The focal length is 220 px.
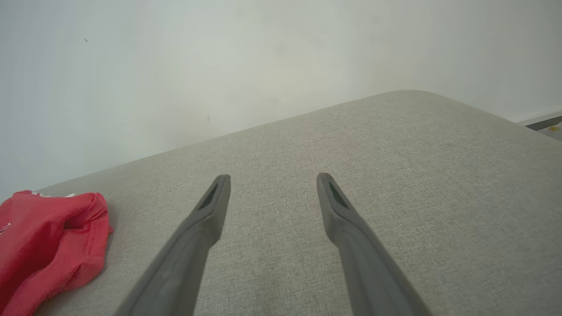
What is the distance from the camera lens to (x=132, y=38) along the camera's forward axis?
452 millimetres

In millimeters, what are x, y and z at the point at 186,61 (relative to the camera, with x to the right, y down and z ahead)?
(-225, -266, 488)

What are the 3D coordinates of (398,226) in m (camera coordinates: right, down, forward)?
(0.093, 0.042, 0.172)

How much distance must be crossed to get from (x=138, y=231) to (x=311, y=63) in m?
0.50

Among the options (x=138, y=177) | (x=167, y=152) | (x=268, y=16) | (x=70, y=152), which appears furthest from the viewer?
(x=70, y=152)

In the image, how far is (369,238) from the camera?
0.07m

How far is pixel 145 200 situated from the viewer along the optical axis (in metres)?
0.28

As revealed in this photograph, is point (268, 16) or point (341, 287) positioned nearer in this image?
point (341, 287)

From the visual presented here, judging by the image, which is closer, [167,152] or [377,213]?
[377,213]

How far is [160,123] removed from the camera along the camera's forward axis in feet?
1.82

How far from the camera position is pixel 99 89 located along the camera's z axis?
0.50 metres

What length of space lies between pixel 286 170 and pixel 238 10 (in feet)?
1.34

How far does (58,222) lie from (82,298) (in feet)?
0.25

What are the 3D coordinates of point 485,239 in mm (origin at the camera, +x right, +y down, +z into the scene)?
(147, 46, 149)

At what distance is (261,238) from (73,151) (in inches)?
27.06

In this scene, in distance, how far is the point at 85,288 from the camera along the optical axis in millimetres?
186

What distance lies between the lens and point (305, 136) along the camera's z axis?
12.72 inches

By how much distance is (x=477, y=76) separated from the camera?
0.56 meters

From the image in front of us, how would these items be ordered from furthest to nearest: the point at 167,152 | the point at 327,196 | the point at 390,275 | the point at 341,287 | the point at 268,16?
1. the point at 268,16
2. the point at 167,152
3. the point at 341,287
4. the point at 327,196
5. the point at 390,275

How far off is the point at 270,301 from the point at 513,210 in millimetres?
200

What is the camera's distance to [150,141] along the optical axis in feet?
1.89

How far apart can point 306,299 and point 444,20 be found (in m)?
0.68

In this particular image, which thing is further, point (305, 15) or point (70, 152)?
point (70, 152)
